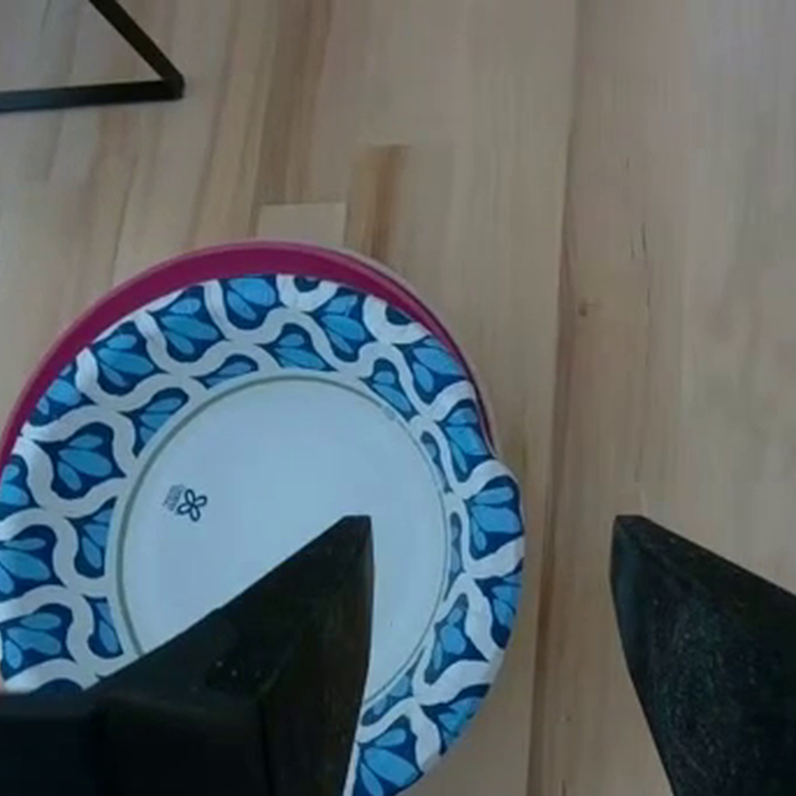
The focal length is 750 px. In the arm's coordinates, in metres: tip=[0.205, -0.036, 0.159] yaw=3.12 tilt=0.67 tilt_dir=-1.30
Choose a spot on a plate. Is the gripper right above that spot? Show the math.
Plate: at (256, 407)
Where the gripper would land: (573, 609)
Gap right in the image ~ -0.120 m
Gap up in the image ~ 0.079 m
Image right, in the arm's axes = (cos(yaw), sin(yaw)) = (cos(3.12), sin(3.12)) = (-1.000, 0.022)
Image up, in the arm's axes = (-sin(yaw), cos(yaw)) = (-0.022, -1.000)
Move = gap right * image right + gap up * image up = -0.120 * (-1.000, 0.022) + 0.079 * (-0.022, -1.000) = (0.118, -0.082) m
New position = tip + move = (0.205, -0.036) + (0.118, -0.082) = (0.323, -0.118) m
Length of the move = sqrt(0.118**2 + (-0.082)**2) = 0.144 m
Lined up (within 0.02 m)? 0.144 >= 0.02, so no
